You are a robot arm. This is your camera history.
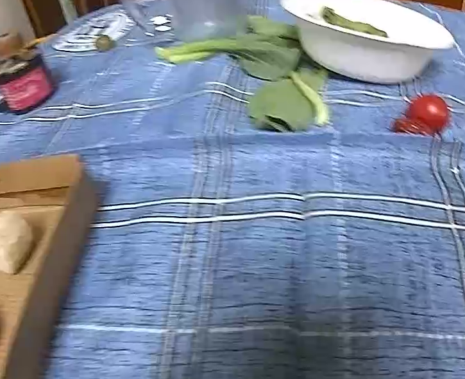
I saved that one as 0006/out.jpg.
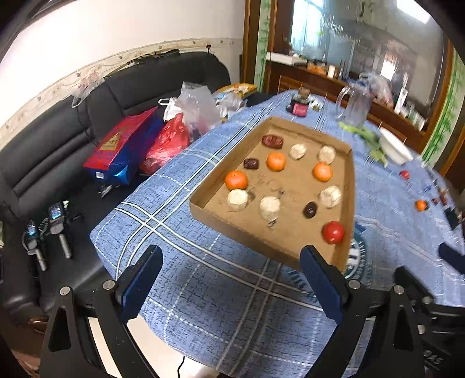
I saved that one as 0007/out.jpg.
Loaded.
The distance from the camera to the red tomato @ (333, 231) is 7.9 inches.
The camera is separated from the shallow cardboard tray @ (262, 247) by 7.5 inches.
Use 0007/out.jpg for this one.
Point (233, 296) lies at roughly 6.7 inches from the camera.
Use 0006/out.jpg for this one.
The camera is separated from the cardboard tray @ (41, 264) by 6.9 inches.
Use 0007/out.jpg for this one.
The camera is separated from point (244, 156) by 12.6 inches.
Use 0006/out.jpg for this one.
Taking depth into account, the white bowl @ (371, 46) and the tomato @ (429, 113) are 2.6 inches apart.
